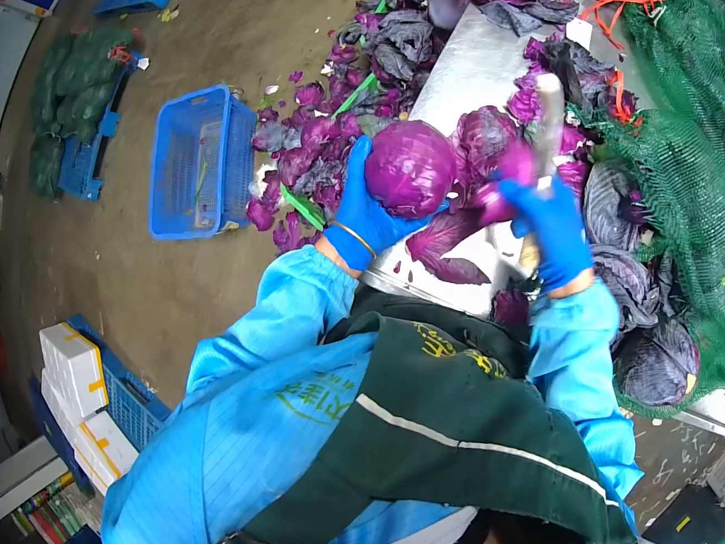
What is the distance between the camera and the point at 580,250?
0.879 ft

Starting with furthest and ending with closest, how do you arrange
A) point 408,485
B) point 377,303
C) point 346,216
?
point 377,303, point 346,216, point 408,485

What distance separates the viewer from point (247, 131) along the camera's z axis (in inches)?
50.42

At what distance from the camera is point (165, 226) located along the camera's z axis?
4.289 ft

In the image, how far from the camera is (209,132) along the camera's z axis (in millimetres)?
1398

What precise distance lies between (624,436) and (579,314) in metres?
0.152

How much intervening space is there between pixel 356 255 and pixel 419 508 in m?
0.281

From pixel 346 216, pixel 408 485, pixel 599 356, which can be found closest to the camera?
pixel 408 485

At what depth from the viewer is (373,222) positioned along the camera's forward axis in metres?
0.381

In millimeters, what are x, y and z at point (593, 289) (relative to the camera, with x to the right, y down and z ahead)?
(217, 17, 264)

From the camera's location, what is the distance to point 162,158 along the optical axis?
119.3cm

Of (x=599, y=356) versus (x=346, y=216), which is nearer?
(x=599, y=356)

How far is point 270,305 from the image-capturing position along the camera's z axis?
0.372 metres

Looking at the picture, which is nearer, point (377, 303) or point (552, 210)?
point (552, 210)

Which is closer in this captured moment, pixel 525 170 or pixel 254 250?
pixel 525 170

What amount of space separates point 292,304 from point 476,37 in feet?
1.699

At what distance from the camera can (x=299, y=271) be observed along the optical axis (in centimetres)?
35.0

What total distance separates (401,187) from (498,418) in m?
0.242

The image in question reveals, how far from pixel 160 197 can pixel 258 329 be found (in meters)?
1.233

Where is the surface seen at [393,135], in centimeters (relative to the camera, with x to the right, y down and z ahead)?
(2.9, -14.2, 33.0)

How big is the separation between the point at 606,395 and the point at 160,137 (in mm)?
1586

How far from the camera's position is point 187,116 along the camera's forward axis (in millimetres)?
1259

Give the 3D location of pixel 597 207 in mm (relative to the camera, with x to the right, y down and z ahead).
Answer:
(350, -99, 412)
